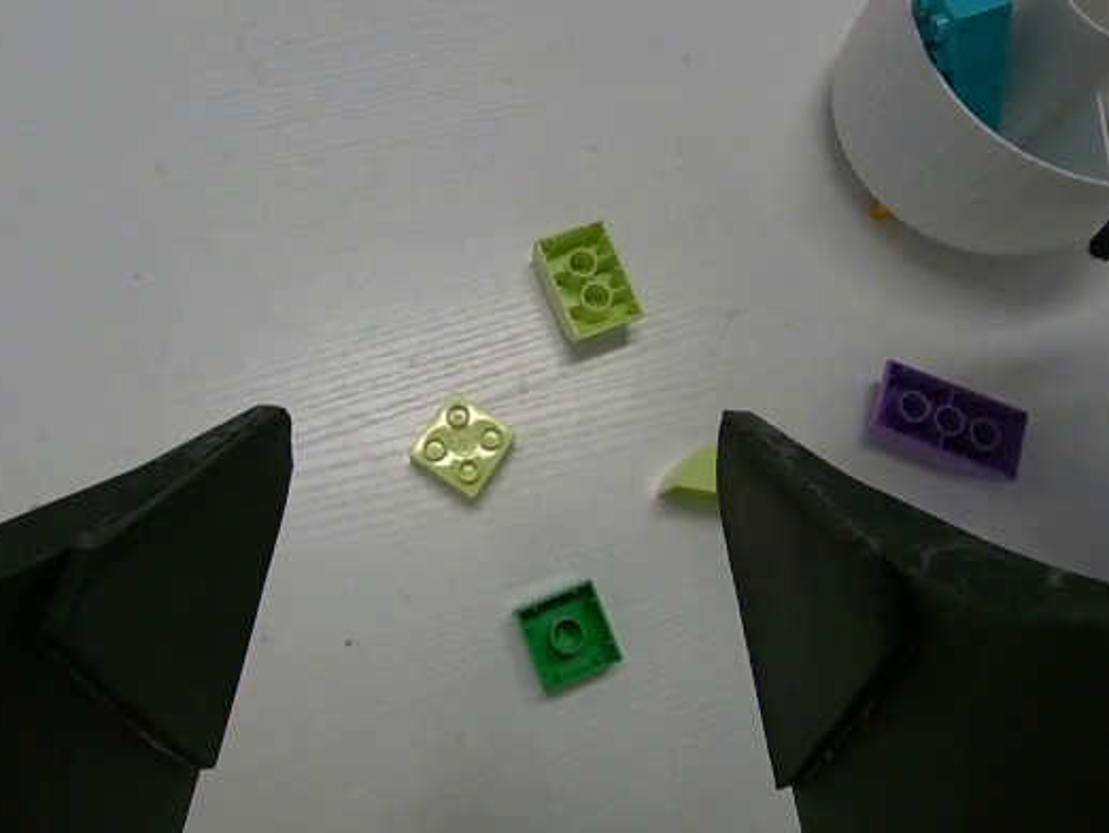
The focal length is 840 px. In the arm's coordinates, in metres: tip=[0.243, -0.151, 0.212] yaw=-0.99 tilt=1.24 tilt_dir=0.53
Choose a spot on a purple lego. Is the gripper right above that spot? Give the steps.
Purple lego: at (935, 419)
Going straight down, the gripper lands at: (459, 541)
Error right in the image ≈ 0.197 m
Error up in the image ≈ 0.049 m
Image right, in the arm's axes = (cos(yaw), sin(yaw)) = (cos(-0.99), sin(-0.99)) = (0.549, -0.836)
Image up, in the arm's axes = (-sin(yaw), cos(yaw)) = (0.836, 0.549)
Move = error right × image right + error up × image up = 0.197 × (0.549, -0.836) + 0.049 × (0.836, 0.549) = (0.149, -0.138) m
Goal = tip + move = (0.243, -0.151) + (0.149, -0.138) = (0.392, -0.289) m
Length of the move = √(0.149² + (-0.138)²) = 0.203 m
Lined up (within 0.02 m)? 0.203 ≥ 0.02, so no
